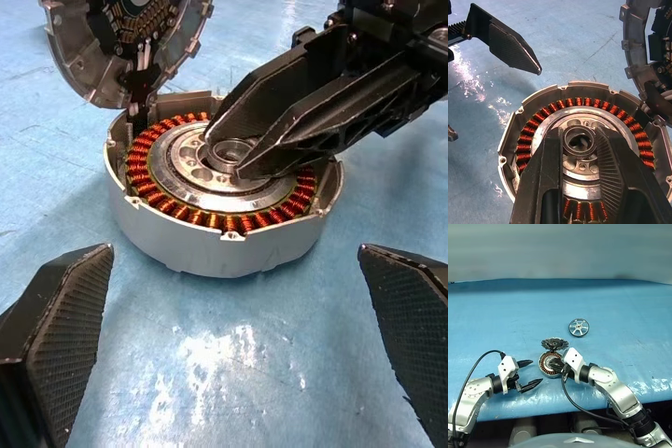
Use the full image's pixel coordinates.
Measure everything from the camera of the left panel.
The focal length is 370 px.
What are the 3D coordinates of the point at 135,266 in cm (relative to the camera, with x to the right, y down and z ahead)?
(-3.3, 1.6, 13.5)

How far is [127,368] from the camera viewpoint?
0.109 metres

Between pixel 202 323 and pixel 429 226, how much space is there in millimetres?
125

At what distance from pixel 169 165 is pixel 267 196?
39 millimetres

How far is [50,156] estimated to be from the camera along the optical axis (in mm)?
169

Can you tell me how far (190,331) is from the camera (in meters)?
0.121

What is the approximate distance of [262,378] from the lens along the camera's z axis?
0.114 m

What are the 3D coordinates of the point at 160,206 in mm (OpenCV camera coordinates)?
(-22, -6, 125)

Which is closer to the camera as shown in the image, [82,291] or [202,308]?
[82,291]

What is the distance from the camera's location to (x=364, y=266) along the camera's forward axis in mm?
104

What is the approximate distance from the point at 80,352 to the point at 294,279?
0.087 m

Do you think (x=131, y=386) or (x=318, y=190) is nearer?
(x=131, y=386)

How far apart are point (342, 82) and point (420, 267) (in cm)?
7.4

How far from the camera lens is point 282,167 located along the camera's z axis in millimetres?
135

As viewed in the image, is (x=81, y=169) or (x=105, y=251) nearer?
(x=105, y=251)

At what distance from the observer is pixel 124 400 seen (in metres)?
0.103

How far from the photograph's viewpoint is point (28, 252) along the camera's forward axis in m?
0.131
